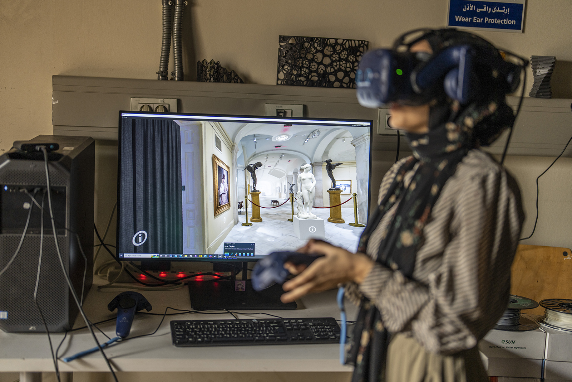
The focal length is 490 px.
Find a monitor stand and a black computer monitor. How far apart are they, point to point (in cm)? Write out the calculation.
Monitor stand: pixel (235, 298), depth ≈ 128.0 cm
Black computer monitor: pixel (218, 180), depth ≈ 128.0 cm
Offset across the image ≈ 30.8 cm
Depth offset = 128.0 - 128.0 = 0.0 cm
Distance = √(offset across the image² + depth offset²) = √(30.8² + 0.0²) = 30.8 cm
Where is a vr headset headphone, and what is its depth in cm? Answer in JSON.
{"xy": [436, 69], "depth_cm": 76.0}
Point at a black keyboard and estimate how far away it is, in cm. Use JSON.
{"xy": [254, 331], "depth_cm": 108.5}
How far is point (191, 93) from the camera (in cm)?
142.9
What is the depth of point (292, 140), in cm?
132.3
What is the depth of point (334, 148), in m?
1.337
